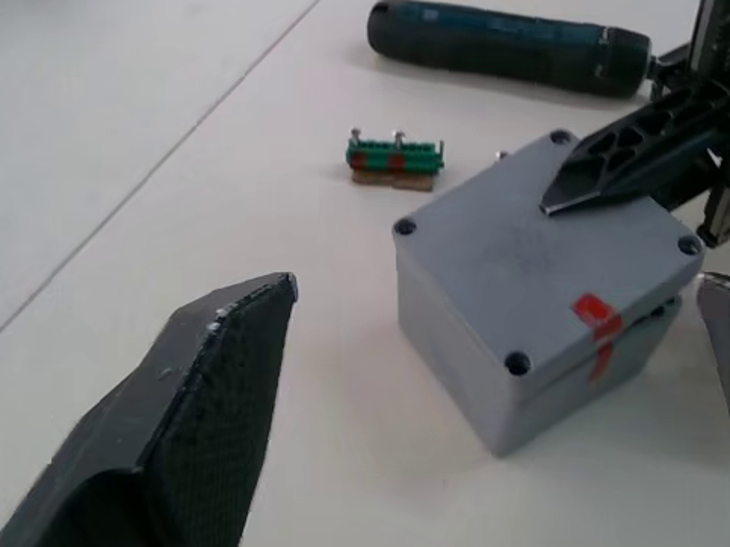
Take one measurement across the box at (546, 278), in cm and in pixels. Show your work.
True span ~ 9.4 cm
Edges: (479, 172), (615, 386)
Span in the image = sqrt((615 - 479)**2 + (386 - 172)**2) = 254 px
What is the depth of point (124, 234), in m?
0.27
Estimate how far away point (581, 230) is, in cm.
19.1
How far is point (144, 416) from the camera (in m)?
0.06
